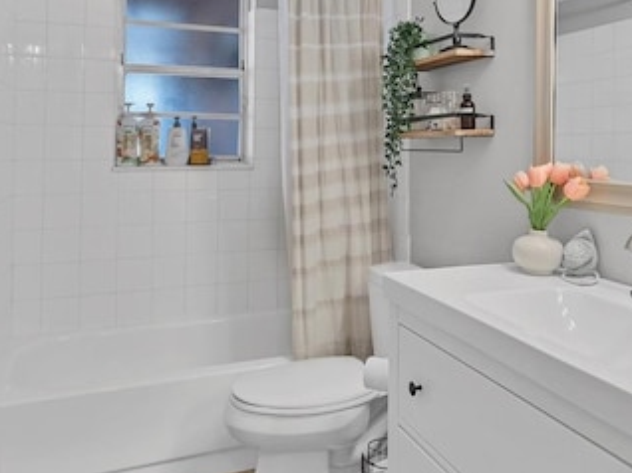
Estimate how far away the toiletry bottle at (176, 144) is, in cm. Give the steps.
Opposite edges: (179, 116), (174, 166)
True size: about 26.1 cm
Size in pixels = sqrt((179 - 174)^2 + (166 - 116)^2) = 50 px
Focal length: about 590 px
Depth = focal length * true size / size in pixels = 590 * 26.1 / 50 = 308.0 cm
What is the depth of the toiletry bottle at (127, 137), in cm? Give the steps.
Opposite edges: (128, 102), (127, 165)
True size: about 31.2 cm
Size in pixels = sqrt((128 - 127)^2 + (165 - 102)^2) = 63 px
Depth = focal length * true size / size in pixels = 590 * 31.2 / 63 = 292.2 cm
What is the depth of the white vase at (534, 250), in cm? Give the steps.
Opposite edges: (511, 252), (563, 252)
True size: about 14.0 cm
Size in pixels = 563 - 511 = 52 px
Depth = focal length * true size / size in pixels = 590 * 14.0 / 52 = 158.8 cm
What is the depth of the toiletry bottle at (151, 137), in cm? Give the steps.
Opposite edges: (150, 102), (149, 164)
True size: about 31.3 cm
Size in pixels = sqrt((150 - 149)^2 + (164 - 102)^2) = 62 px
Depth = focal length * true size / size in pixels = 590 * 31.3 / 62 = 297.9 cm
